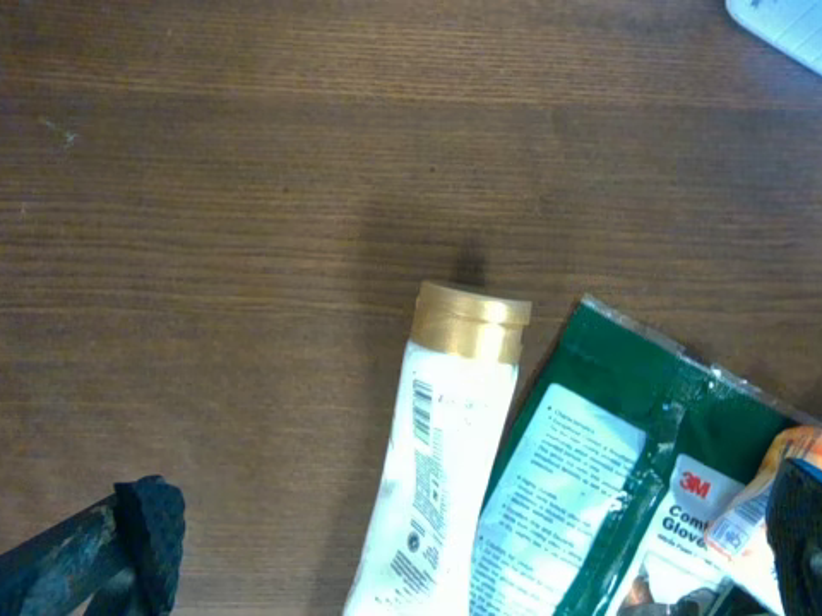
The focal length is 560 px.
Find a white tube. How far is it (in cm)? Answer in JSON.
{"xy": [459, 375], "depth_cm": 21.7}
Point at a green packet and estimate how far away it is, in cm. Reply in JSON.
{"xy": [641, 435], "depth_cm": 26.2}
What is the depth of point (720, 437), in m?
0.265
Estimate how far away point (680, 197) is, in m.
0.268
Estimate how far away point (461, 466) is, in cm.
22.0
